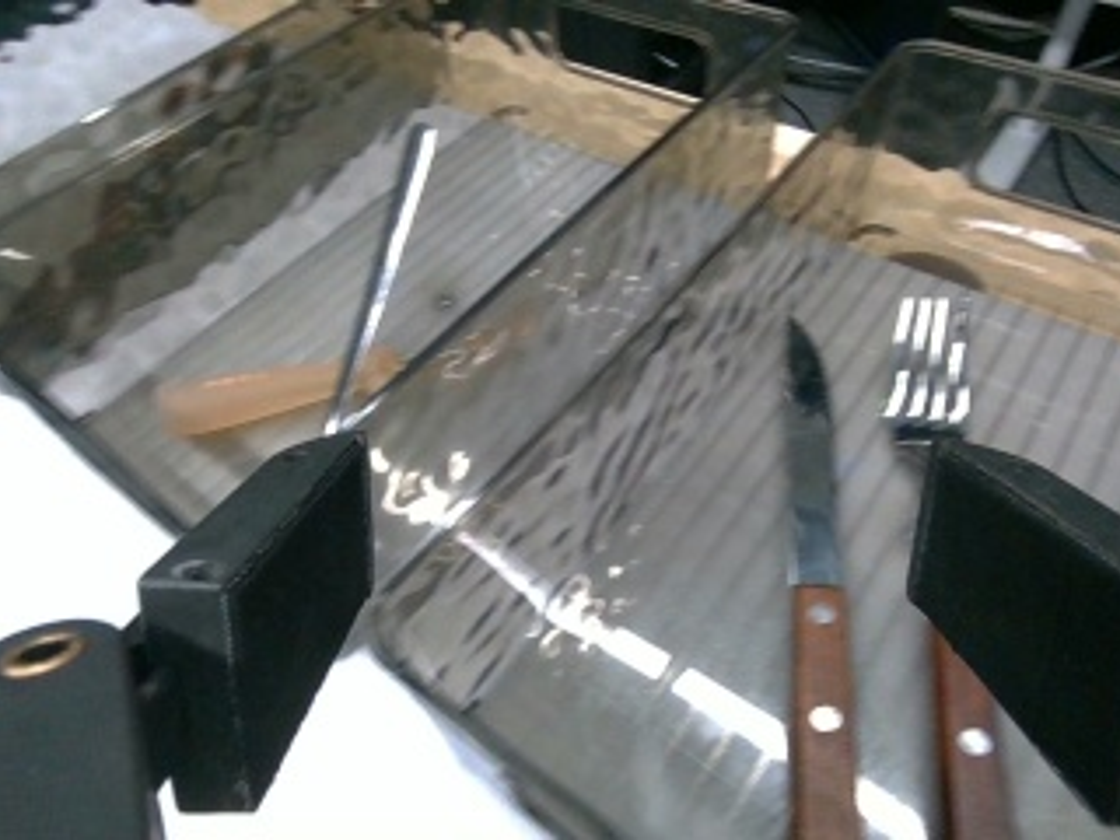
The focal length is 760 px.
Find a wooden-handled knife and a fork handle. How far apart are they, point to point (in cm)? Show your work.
Wooden-handled knife: at (820, 715), depth ≈ 18.7 cm
Fork handle: at (978, 796), depth ≈ 17.0 cm
Offset in the image plane ≈ 3.2 cm
Depth offset = 18.7 - 17.0 = 1.7 cm
Straight-line distance = √(offset in the image plane² + depth offset²) = √(3.2² + 1.7²) = 3.6 cm
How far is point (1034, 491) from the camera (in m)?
0.081
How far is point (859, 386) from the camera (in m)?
0.260
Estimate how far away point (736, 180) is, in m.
0.287
